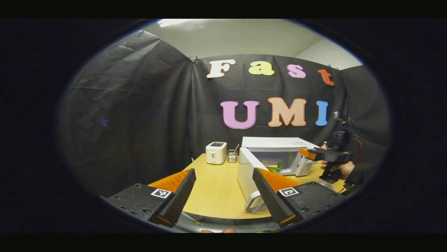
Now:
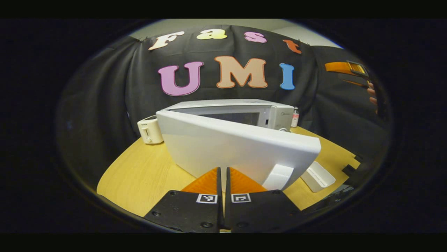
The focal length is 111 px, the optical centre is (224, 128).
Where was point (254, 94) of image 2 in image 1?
[294, 131]
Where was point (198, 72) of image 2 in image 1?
[254, 111]
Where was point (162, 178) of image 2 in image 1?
[231, 190]
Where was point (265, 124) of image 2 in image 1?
[300, 158]
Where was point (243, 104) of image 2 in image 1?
[292, 148]
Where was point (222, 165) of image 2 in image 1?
hidden
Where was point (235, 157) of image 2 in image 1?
hidden
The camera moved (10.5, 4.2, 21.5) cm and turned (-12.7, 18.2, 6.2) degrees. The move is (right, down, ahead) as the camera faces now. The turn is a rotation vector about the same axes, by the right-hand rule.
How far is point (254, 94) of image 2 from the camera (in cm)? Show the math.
Match in image 1: (294, 131)
Lens distortion: too large to triangulate
Depth by eye ≈ 69.4 cm
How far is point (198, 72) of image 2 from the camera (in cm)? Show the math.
Match in image 1: (254, 111)
Lens distortion: too large to triangulate
Depth by eye ≈ 59.2 cm
